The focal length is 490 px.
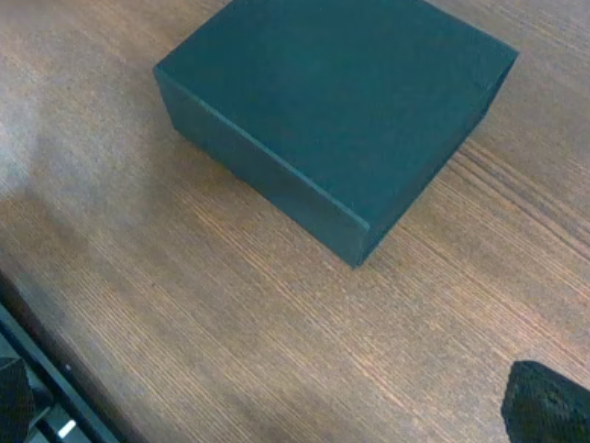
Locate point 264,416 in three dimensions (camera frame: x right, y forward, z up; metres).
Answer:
(-0.022, 0.348, -0.136)

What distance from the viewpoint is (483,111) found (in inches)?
15.70

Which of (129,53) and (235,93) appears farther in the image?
(129,53)

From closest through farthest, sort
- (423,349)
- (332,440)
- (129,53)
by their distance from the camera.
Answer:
(332,440) → (423,349) → (129,53)

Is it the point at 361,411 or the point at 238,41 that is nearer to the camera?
the point at 361,411

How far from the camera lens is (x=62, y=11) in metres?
0.51

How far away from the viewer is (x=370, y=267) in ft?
1.27

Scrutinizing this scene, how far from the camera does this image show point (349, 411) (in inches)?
13.70

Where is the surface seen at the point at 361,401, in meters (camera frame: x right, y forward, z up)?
(0.046, 0.350, -0.125)

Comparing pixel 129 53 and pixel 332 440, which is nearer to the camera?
pixel 332 440

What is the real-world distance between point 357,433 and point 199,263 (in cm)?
17.0

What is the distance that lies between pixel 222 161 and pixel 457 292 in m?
0.21

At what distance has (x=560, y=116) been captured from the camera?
43.7 cm

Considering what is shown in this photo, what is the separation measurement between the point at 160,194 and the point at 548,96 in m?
0.35

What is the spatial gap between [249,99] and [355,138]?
0.267 ft

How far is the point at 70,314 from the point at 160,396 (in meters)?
0.10

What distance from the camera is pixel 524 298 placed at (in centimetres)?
37.6

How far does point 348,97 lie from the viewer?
349 mm

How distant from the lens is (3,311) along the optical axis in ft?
1.18

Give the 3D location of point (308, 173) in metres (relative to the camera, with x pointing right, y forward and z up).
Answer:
(0.008, 0.326, 0.032)

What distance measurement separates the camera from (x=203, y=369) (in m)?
0.36

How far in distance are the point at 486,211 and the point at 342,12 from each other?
195 millimetres

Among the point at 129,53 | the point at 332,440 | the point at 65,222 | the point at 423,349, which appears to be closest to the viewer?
the point at 332,440
